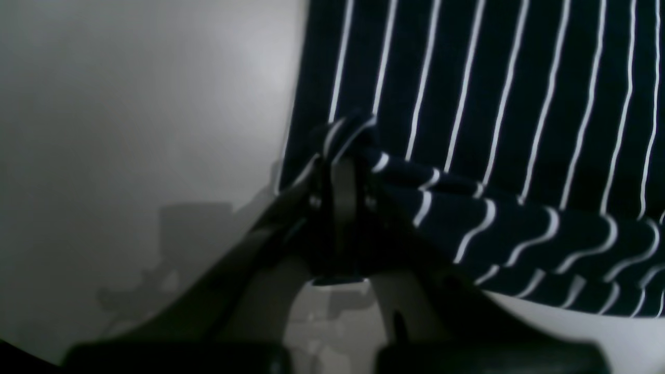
Which is nearer in depth, the spot at pixel (x=31, y=251) or the spot at pixel (x=399, y=104)?
=> spot at pixel (x=399, y=104)
what is distance of the cloth at (x=467, y=218) to the camera
In metres, please.
=> 0.162
Quick check: how far is the cloth at (x=467, y=218) from the spot at pixel (x=86, y=78), in metres?
=> 0.245
Find out if the spot at pixel (x=252, y=99) is farther than 0.09 m from the camera
True or false?
=> True
Checking: how far is the spot at pixel (x=209, y=53) from the spot at pixel (x=559, y=96), in metres?
=> 0.208
Give me the range from the camera to the spot at pixel (x=86, y=78). In metres, please.
=> 0.171
At what distance from the camera does the spot at pixel (x=209, y=53) appear, in metres?
=> 0.167
